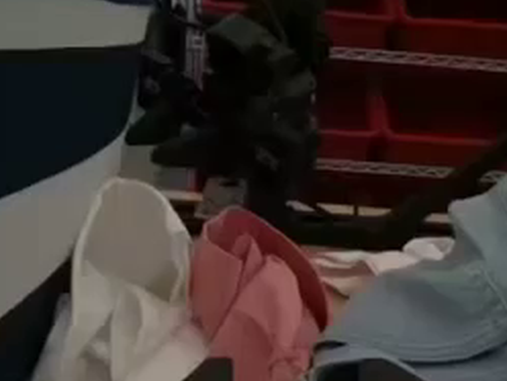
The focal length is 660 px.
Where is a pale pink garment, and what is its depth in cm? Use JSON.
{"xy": [260, 308], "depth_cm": 40.0}
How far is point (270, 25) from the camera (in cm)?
58.5
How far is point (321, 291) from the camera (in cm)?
45.1
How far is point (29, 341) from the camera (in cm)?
38.1
